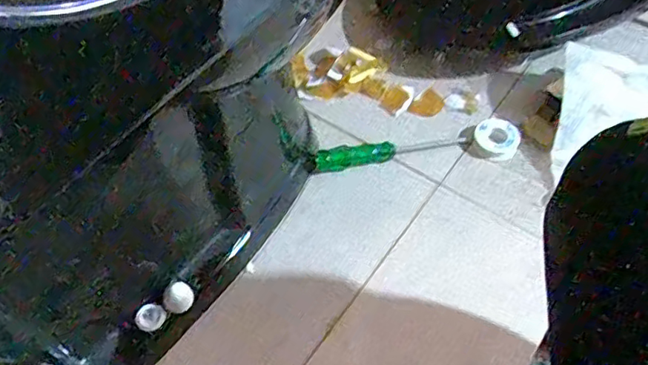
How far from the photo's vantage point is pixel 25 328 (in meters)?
0.460

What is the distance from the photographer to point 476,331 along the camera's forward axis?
0.556 m

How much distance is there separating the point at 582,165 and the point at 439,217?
280 millimetres

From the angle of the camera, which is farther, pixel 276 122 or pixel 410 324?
pixel 276 122

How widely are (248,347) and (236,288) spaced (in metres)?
0.057

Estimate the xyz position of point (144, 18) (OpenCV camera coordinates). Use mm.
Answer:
(-128, -118, 417)

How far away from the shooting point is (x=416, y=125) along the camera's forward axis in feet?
2.302

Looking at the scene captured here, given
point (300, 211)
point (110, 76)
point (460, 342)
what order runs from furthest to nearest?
point (300, 211), point (460, 342), point (110, 76)

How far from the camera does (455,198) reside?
64.3 cm

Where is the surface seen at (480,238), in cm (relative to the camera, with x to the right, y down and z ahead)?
(17.0, 6.1, 63.0)

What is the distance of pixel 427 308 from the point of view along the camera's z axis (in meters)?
0.568

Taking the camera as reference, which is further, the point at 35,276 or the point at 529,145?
the point at 529,145

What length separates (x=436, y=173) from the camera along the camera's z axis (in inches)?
26.50

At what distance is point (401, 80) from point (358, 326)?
0.328 m

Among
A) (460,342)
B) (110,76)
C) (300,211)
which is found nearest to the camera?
(110,76)

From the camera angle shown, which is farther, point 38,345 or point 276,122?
point 276,122

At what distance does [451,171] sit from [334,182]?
0.442 feet

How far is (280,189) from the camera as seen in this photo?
2.032 feet

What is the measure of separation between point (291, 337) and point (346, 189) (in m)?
0.182

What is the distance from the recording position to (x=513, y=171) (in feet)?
2.207

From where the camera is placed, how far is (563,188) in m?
0.372

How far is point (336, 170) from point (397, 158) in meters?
0.074

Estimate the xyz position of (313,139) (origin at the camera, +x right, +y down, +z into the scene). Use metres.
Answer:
(-0.012, -0.050, 0.677)
